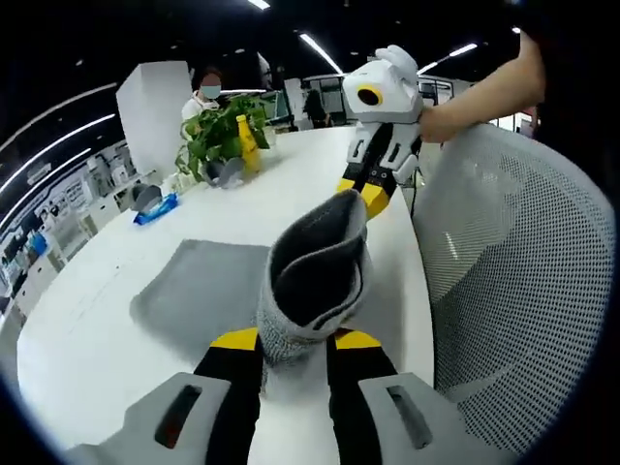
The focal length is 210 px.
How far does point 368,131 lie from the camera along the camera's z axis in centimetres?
21.3

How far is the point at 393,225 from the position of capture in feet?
1.01

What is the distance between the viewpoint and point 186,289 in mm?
255

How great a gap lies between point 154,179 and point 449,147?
3503 millimetres

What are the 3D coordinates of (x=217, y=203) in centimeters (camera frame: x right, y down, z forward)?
(-22.4, -8.4, 50.4)

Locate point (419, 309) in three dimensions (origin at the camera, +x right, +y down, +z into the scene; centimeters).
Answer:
(12.4, 7.8, 18.0)

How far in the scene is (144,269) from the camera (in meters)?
0.31

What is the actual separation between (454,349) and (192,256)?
1.289 feet

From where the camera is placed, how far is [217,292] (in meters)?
0.24

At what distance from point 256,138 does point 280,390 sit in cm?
70.7

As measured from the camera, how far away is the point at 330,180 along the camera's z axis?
0.50 m

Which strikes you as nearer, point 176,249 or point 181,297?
point 181,297

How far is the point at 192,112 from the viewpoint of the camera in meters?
1.23

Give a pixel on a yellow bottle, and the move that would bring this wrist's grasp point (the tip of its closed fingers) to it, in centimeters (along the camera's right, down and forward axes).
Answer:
[249,147], offset (-17.1, -33.9, 49.0)

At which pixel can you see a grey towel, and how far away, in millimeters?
(199,295), 240 millimeters

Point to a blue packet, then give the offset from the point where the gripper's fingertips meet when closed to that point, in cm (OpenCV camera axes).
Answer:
(158, 207), offset (-45.7, -13.9, 40.9)

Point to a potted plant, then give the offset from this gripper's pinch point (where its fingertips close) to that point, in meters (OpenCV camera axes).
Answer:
[218, 137], offset (-0.276, -0.377, 0.459)

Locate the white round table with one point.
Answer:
[97, 338]

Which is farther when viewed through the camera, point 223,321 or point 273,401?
point 223,321

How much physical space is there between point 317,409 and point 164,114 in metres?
3.68

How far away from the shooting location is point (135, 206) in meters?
0.48

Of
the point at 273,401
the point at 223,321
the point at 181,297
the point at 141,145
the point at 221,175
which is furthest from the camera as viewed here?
the point at 141,145
